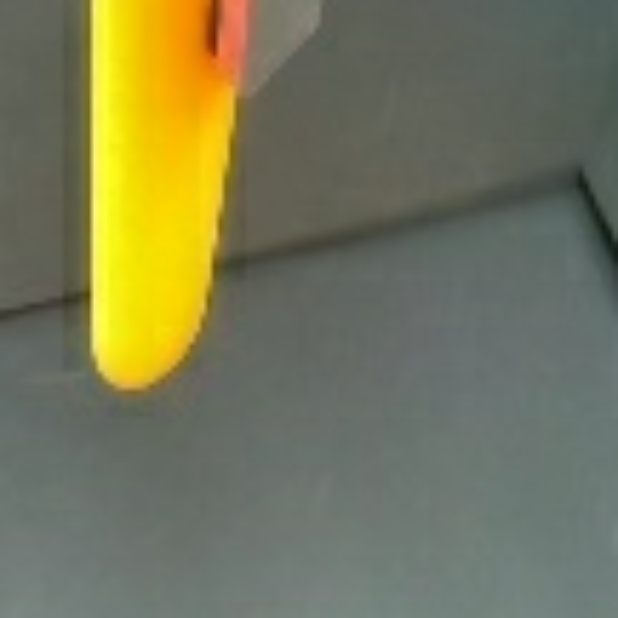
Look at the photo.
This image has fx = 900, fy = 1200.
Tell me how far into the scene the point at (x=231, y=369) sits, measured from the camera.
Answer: 419 mm
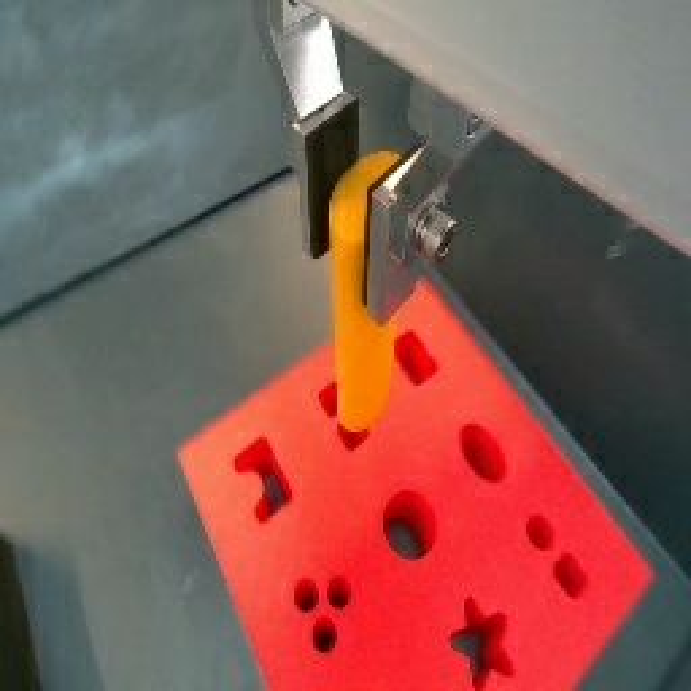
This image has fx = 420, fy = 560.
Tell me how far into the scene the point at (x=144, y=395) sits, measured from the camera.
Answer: 368 mm
